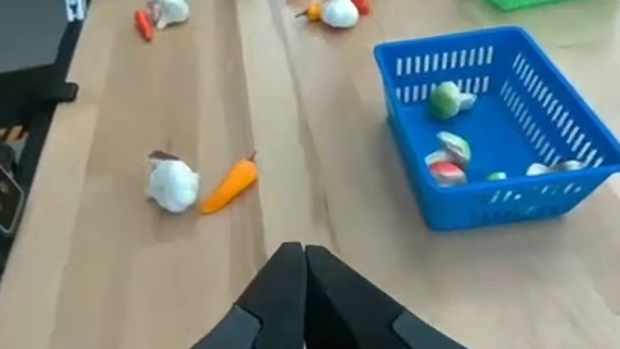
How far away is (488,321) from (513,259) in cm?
4.8

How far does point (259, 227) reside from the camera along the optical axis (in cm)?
33.7

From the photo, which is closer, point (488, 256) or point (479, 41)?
point (488, 256)

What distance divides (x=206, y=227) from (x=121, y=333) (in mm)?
89

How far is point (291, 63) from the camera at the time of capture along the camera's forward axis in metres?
0.468

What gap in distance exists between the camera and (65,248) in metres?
0.331

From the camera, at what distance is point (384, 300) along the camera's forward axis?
0.259ft

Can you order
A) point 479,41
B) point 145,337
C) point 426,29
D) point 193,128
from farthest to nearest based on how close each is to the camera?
1. point 426,29
2. point 193,128
3. point 479,41
4. point 145,337

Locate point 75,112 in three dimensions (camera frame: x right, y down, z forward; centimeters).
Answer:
(-21.8, -5.8, 43.6)

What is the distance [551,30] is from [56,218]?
465mm

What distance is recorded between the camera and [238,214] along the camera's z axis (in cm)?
34.6

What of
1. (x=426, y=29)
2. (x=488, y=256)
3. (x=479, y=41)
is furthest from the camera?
(x=426, y=29)

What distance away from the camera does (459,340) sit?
0.912 ft

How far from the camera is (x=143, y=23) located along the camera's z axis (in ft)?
1.698

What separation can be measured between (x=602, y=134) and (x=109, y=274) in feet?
1.039

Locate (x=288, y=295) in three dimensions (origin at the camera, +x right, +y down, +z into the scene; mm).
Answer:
(-4, 19, 78)

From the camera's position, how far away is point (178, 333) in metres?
0.285

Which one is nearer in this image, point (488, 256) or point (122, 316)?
point (122, 316)

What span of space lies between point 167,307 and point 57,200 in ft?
0.461

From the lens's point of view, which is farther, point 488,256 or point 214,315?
point 488,256

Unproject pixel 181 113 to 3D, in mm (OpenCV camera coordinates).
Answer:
(-114, -54, 426)

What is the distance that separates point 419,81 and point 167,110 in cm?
21.6

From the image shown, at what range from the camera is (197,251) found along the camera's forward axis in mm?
325
